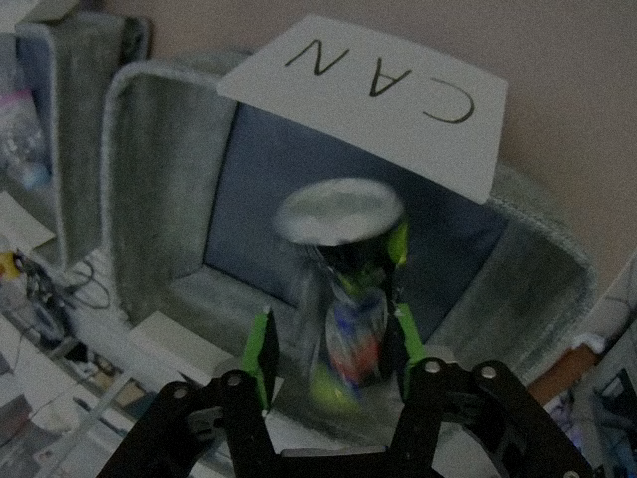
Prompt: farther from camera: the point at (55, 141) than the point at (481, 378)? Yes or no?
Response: Yes

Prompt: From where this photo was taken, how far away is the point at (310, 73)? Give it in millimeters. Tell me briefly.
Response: I'd say 153 mm.

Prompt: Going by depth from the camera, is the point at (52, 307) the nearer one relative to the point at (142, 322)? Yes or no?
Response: No

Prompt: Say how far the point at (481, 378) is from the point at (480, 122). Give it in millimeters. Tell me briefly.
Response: It's about 114 mm.

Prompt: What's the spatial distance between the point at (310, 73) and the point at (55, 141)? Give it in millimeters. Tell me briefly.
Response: About 183 mm, straight-line.

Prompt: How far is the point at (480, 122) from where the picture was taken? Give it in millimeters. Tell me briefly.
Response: 150 mm or so.

